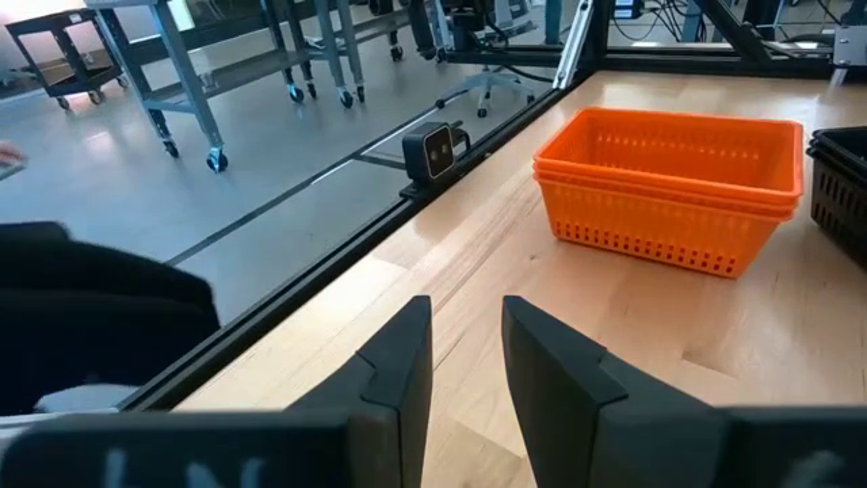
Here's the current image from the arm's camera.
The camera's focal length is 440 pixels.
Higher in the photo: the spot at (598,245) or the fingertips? the spot at (598,245)
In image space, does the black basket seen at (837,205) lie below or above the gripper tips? above
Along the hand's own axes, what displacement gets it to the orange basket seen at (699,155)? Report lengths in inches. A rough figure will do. 8 inches to the right, 0 inches up, 10 inches forward
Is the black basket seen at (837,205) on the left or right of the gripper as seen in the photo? right
